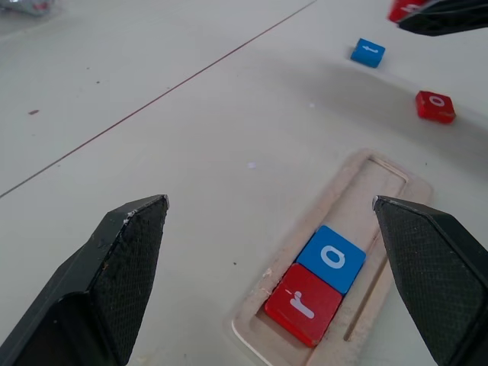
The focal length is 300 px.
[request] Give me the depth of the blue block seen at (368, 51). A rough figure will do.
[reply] 0.31 m
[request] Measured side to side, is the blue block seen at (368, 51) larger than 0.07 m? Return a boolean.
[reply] False
